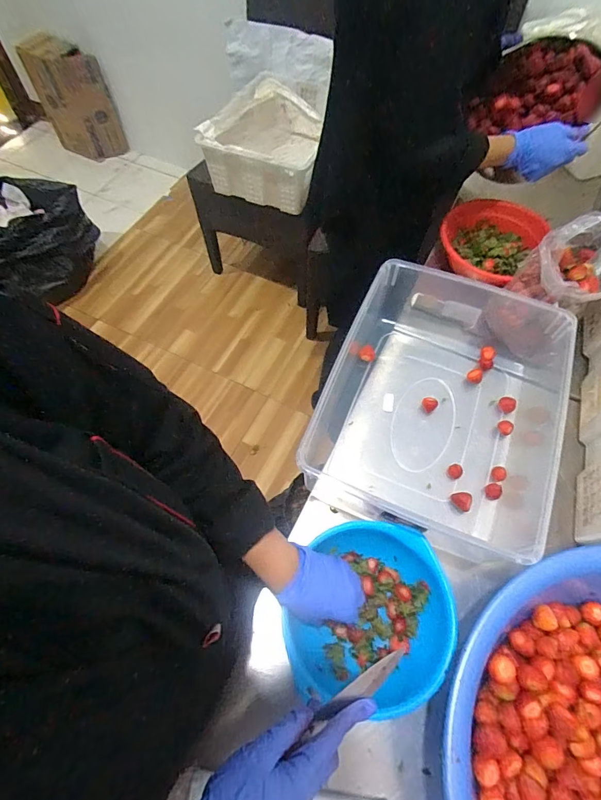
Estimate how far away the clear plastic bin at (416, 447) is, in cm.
60.7
